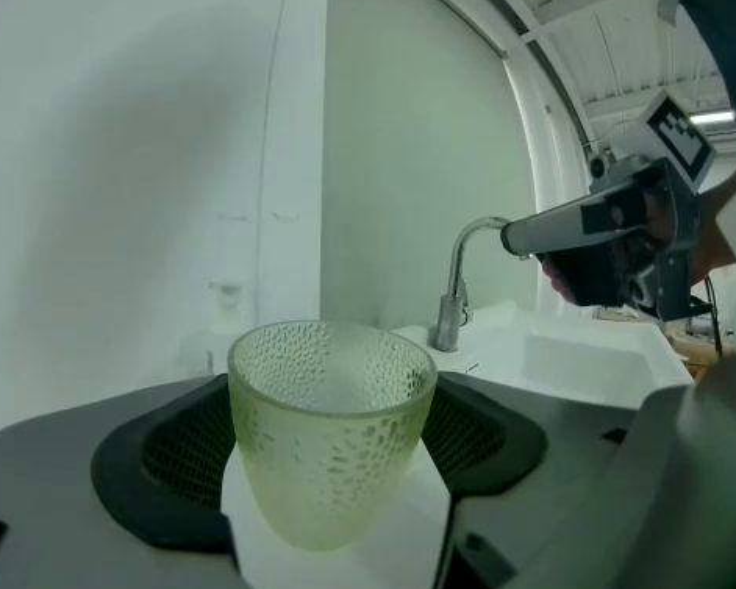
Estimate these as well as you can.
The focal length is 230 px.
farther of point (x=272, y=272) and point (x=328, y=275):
point (x=328, y=275)
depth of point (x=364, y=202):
53.8 centimetres
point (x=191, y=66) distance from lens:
17.6 centimetres
